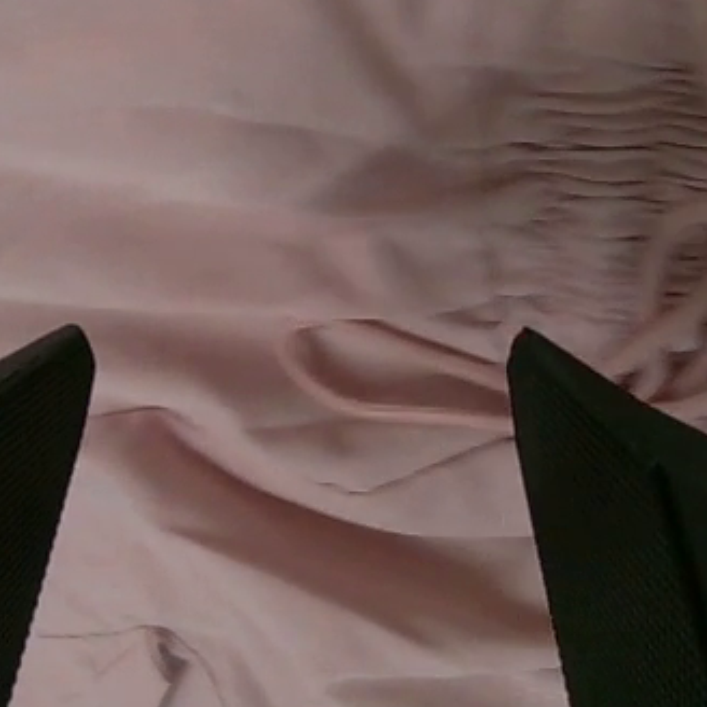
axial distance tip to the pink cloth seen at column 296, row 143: 6.9 centimetres
